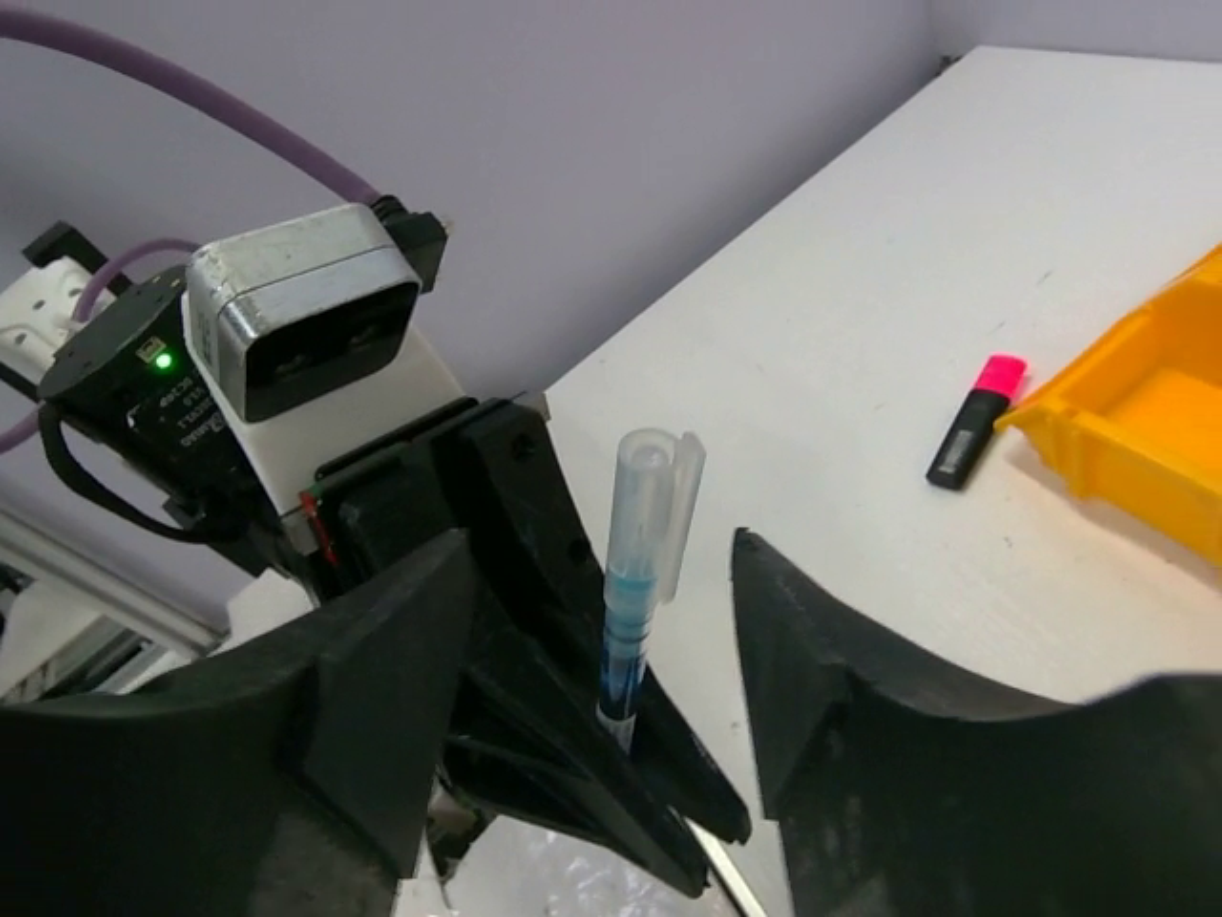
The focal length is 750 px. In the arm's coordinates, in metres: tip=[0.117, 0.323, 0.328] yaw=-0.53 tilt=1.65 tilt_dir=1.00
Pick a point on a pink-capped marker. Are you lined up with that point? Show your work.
Pink-capped marker: at (999, 381)
Spot straight below the gripper: (610, 563)
Offset right in the image ≈ 0.132 m
Offset up in the image ≈ 0.293 m
Image right, in the arm's axes = (cos(yaw), sin(yaw)) = (cos(-0.53), sin(-0.53)) = (0.863, -0.506)
Image up, in the arm's axes = (-sin(yaw), cos(yaw)) = (0.506, 0.863)
Move = offset right * image right + offset up * image up = 0.132 * (0.863, -0.506) + 0.293 * (0.506, 0.863) = (0.262, 0.186) m
New position = tip + move = (0.117, 0.323) + (0.262, 0.186) = (0.379, 0.509) m
Length of the move = sqrt(0.262^2 + 0.186^2) = 0.321 m
Lined up (within 0.02 m)? 0.321 >= 0.02, so no
